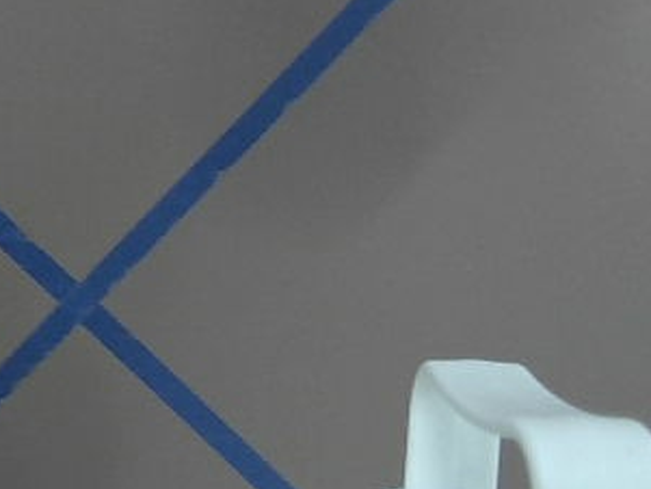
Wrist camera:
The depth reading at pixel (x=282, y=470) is 36cm.
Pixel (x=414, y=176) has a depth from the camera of 36cm.
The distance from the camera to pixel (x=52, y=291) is 35cm.
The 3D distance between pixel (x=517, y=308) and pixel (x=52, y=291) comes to 16cm.
